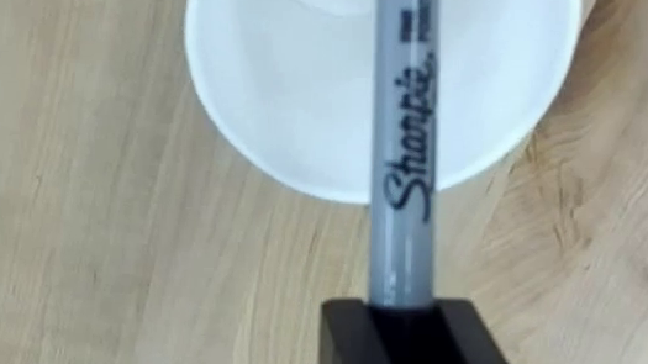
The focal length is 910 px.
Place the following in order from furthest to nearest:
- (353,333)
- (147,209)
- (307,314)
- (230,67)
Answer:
(307,314) → (147,209) → (230,67) → (353,333)

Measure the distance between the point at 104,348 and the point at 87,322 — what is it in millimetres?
16

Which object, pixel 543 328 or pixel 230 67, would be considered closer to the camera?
pixel 230 67

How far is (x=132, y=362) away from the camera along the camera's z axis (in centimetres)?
40.4

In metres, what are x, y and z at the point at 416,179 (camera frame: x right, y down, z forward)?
(0.016, 0.000, 0.163)

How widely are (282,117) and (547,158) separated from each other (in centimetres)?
14.6

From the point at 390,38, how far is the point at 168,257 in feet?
0.759

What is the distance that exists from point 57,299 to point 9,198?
0.176ft

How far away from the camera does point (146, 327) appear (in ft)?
1.292

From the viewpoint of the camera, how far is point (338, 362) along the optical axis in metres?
0.144

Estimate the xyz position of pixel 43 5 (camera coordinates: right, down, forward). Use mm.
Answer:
(-99, -62, 317)

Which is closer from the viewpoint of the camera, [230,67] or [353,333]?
[353,333]

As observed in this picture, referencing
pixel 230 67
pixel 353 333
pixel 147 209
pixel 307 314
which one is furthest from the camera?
pixel 307 314

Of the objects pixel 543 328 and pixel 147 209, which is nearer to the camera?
pixel 147 209

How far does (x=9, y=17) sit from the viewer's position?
0.319m

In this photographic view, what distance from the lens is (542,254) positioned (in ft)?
1.247

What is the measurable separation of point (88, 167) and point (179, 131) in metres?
0.040

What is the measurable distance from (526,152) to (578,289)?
73 mm

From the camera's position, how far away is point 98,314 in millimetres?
389

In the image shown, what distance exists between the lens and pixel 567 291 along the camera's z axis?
390mm

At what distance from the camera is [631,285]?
39.0 cm

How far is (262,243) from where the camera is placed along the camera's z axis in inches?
14.67

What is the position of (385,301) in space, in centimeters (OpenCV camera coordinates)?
(1.1, 2.2, 16.3)
